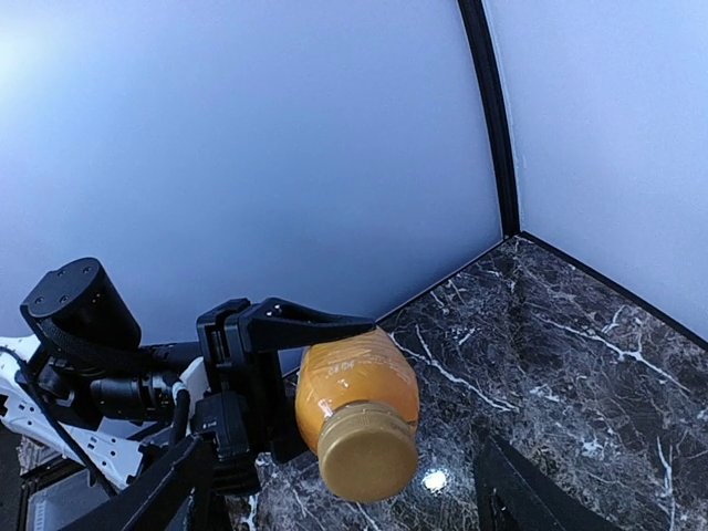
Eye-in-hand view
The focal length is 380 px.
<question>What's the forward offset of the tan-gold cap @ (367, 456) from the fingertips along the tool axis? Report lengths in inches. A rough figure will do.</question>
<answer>approximately 1 inch</answer>
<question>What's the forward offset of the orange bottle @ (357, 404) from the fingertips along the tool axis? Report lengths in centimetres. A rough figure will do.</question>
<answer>approximately 5 centimetres</answer>
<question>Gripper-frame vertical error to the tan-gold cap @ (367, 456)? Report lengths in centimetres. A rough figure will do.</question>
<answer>3 centimetres down</answer>
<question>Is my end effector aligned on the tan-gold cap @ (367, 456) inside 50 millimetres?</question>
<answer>yes</answer>
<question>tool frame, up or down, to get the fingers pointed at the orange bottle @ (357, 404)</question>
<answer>down</answer>
